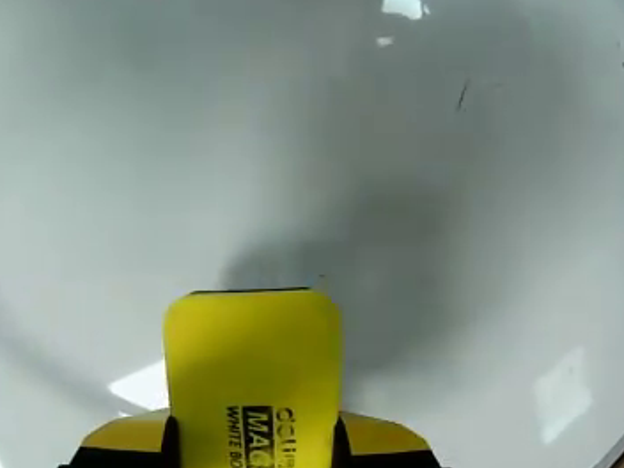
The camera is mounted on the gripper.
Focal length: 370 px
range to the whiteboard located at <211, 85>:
17cm.
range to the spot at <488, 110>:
18cm.
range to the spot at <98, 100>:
16cm.
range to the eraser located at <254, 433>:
9cm.
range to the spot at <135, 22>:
17cm.
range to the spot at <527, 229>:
18cm.
